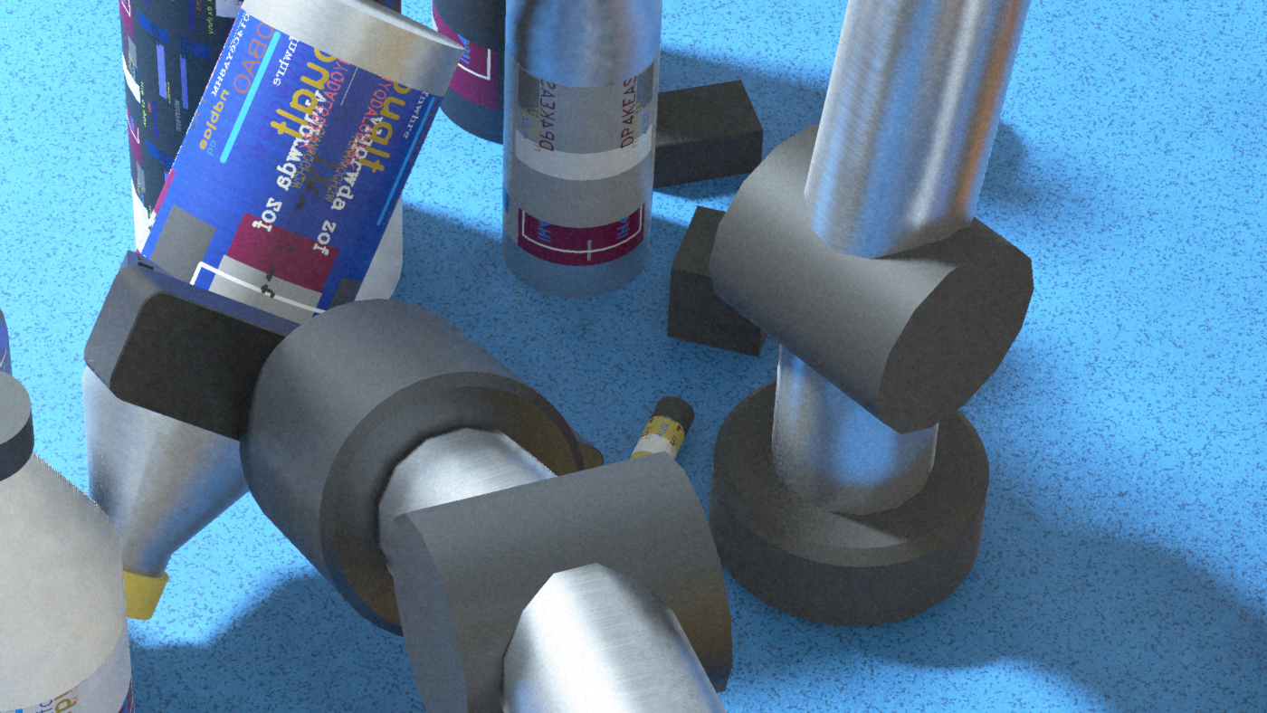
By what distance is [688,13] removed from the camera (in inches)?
57.23

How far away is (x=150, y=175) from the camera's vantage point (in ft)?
4.242

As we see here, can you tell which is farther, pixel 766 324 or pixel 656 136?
pixel 656 136

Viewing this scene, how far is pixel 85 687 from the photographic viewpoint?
1076 millimetres

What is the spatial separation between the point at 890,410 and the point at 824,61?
0.287 metres

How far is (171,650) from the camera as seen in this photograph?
1.234m

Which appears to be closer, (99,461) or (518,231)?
(99,461)

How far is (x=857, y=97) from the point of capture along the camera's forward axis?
114.1cm

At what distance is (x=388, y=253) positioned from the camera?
52.39 inches

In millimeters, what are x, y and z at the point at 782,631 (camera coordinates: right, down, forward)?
(46, 84, 1248)

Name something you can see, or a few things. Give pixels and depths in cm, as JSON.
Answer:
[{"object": "block", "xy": [706, 134], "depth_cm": 137.9}]

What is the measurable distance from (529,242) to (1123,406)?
0.660 ft

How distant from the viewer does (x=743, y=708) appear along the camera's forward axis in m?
1.226

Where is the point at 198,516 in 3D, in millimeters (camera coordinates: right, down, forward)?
(-128, 47, 1196)

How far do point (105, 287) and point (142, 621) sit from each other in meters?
0.148

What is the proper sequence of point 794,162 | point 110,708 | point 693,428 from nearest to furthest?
1. point 110,708
2. point 794,162
3. point 693,428

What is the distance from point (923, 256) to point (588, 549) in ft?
0.809

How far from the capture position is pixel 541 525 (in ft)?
3.108
